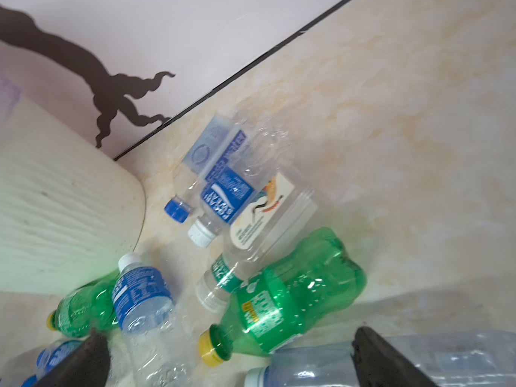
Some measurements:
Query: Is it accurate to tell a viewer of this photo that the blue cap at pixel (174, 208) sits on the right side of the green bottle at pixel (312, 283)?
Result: no
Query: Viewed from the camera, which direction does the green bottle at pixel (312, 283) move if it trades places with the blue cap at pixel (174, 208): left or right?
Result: left
